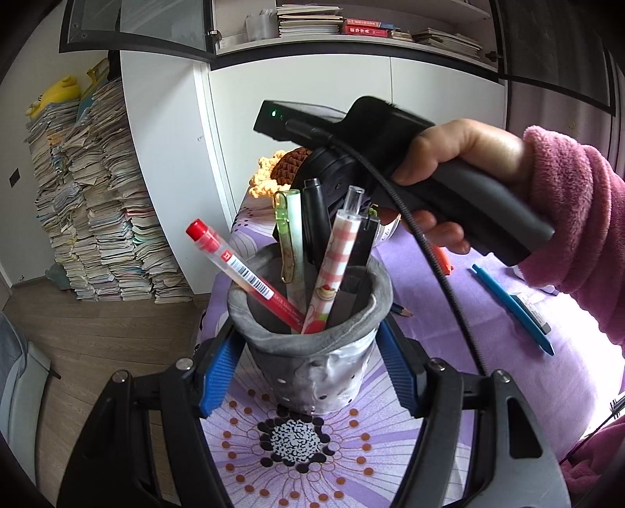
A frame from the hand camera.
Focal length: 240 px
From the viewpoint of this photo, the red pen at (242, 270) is 94 mm away.
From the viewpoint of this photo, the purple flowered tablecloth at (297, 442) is 121 mm away.
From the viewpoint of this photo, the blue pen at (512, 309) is 174 mm away.
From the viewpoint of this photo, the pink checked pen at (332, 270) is 96 mm away.
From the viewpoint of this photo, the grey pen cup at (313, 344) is 79 mm away.
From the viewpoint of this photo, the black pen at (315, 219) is 108 mm away.
